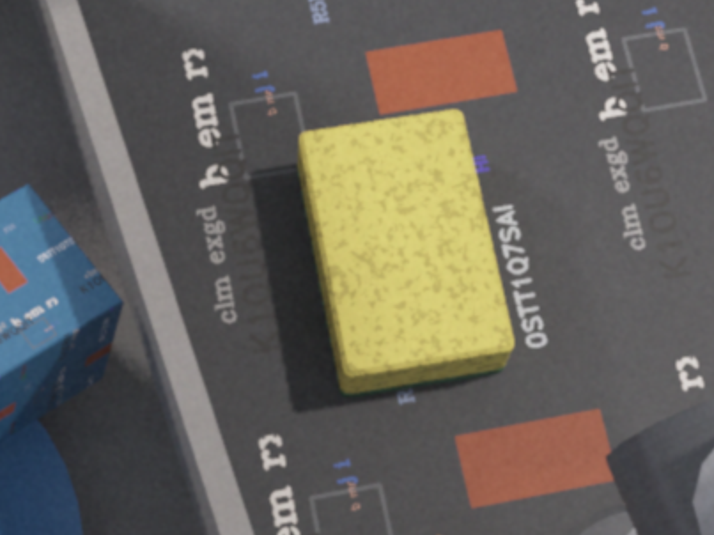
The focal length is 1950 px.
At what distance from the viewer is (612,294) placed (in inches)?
33.85

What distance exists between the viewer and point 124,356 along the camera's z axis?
0.83m

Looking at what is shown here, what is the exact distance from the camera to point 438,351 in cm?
80.9

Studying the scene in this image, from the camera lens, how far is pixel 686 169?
88.3 cm

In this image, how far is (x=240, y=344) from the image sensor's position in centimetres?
84.2

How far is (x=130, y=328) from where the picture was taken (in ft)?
2.75

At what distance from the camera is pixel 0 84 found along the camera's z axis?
874mm
